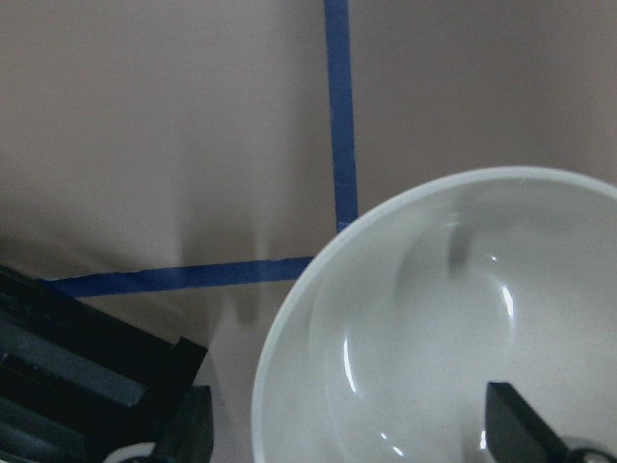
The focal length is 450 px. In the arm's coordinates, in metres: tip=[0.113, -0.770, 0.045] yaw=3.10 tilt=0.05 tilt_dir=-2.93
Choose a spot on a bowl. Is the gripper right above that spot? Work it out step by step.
Bowl: pixel (474, 280)
Where the gripper would land: (337, 362)
Error right in the image ≈ 0.061 m
Error up in the image ≈ 0.033 m
Image right, in the arm's axes = (cos(yaw), sin(yaw)) = (cos(3.10), sin(3.10)) = (-0.999, 0.042)
Image up, in the arm's axes = (-sin(yaw), cos(yaw)) = (-0.042, -0.999)
Move = error right · image right + error up · image up = 0.061 · (-0.999, 0.042) + 0.033 · (-0.042, -0.999) = (-0.062, -0.030) m
Target = tip + move = (0.113, -0.770) + (-0.062, -0.030) = (0.051, -0.800) m
Length of the move = √((-0.062)² + (-0.030)²) = 0.069 m
Lined up (within 0.02 m)? 0.069 ≥ 0.02, so no
